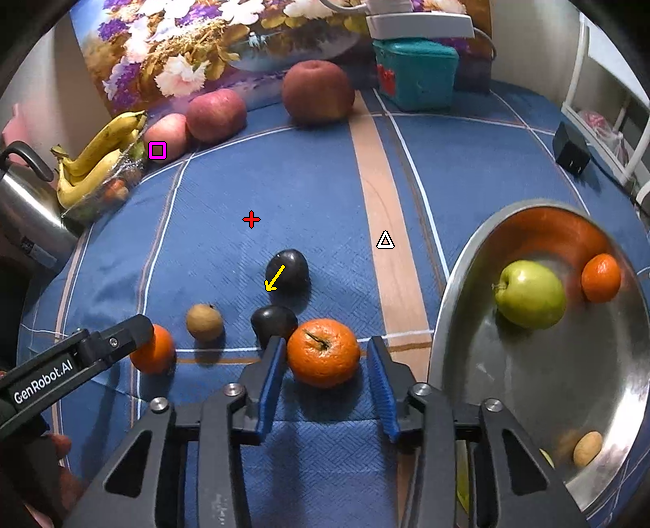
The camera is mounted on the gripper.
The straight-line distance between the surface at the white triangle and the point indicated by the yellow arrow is 85 mm.
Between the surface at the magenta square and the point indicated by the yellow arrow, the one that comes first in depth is the point indicated by the yellow arrow.
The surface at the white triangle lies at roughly 161 mm from the camera.
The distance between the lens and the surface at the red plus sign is 188 mm.
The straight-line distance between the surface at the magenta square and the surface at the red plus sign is 206 mm.
